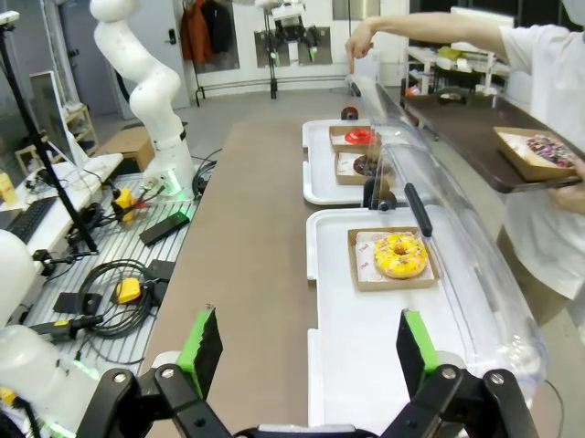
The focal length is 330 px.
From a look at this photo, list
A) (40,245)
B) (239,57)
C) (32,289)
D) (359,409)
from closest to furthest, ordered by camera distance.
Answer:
(359,409) → (32,289) → (40,245) → (239,57)

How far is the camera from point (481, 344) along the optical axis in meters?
0.247

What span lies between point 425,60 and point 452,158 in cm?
99.5

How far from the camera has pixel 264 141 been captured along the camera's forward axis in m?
0.999

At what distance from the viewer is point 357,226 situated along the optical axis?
0.634 meters

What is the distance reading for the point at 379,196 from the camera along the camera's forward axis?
0.617 m

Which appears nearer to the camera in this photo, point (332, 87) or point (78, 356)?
point (78, 356)

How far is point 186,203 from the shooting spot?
1.024 m

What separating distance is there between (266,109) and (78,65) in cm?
286.8

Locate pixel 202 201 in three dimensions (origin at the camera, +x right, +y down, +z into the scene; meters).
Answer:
(-0.218, -0.062, 0.771)

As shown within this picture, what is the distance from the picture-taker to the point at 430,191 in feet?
1.315

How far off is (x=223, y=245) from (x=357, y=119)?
63.5cm

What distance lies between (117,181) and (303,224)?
2.905ft

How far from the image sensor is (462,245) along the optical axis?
0.336 metres

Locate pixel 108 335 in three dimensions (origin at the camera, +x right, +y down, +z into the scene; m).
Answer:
(-0.419, 0.245, 0.640)

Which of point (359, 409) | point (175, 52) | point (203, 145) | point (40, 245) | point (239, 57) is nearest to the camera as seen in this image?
point (359, 409)

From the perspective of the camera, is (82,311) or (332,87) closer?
(82,311)

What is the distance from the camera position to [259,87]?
4.143m

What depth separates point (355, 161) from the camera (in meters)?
0.811

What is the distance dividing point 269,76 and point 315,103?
86.8 centimetres

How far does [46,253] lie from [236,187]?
1.988ft

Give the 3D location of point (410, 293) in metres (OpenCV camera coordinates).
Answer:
(0.190, 0.107, 0.507)

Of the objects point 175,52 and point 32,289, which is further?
point 175,52
